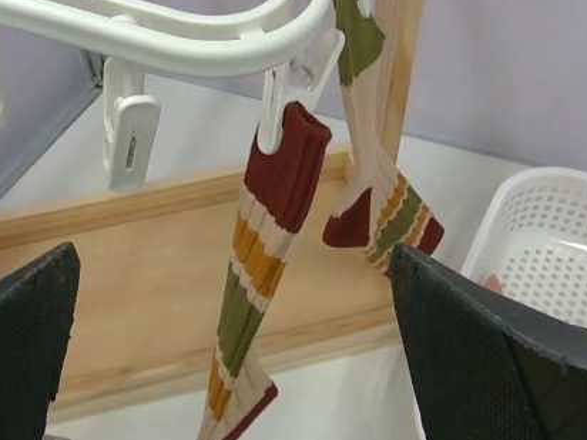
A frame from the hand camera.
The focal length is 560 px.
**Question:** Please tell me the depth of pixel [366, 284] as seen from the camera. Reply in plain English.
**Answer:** The camera sees pixel [366, 284] at a depth of 605 millimetres.

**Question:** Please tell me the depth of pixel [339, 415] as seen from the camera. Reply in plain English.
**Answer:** The camera sees pixel [339, 415] at a depth of 526 millimetres.

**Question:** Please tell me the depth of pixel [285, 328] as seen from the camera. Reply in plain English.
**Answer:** The camera sees pixel [285, 328] at a depth of 573 millimetres.

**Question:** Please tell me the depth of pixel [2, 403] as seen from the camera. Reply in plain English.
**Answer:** The camera sees pixel [2, 403] at a depth of 99 millimetres.

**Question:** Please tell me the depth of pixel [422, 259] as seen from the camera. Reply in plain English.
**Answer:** The camera sees pixel [422, 259] at a depth of 132 millimetres.

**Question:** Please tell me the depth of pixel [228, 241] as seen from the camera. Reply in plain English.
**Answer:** The camera sees pixel [228, 241] at a depth of 640 millimetres.

